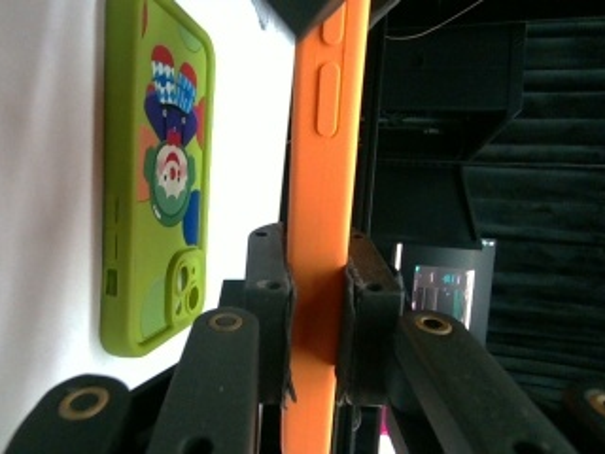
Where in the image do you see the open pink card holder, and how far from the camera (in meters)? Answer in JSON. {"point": null, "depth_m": null}
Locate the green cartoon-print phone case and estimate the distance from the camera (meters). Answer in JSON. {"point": [155, 178], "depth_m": 0.17}
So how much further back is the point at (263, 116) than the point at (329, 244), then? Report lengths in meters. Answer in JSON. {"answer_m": 0.28}
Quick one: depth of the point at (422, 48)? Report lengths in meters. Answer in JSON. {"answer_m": 1.22}
